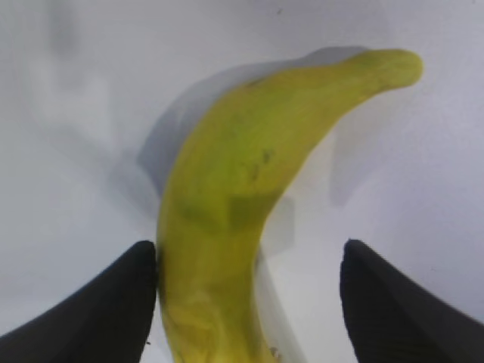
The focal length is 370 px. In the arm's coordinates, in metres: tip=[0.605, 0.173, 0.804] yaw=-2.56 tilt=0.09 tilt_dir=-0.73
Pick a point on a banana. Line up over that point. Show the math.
Banana: pixel (242, 197)
Where the gripper would land: (249, 267)
Gap right in the image: about -0.002 m
Gap up in the image: about 0.026 m
Image right, in the arm's axes = (cos(yaw), sin(yaw)) = (cos(-2.56), sin(-2.56)) = (-0.836, -0.549)
Image up, in the arm's axes = (-sin(yaw), cos(yaw)) = (0.549, -0.836)
Move = gap right * image right + gap up * image up = -0.002 * (-0.836, -0.549) + 0.026 * (0.549, -0.836) = (0.016, -0.021) m
Goal = tip + move = (0.605, 0.173) + (0.016, -0.021) = (0.621, 0.152) m
Length of the move = sqrt(0.016^2 + (-0.021)^2) = 0.026 m
Lined up to begin with (within 0.02 m)? 0.026 >= 0.02, so no
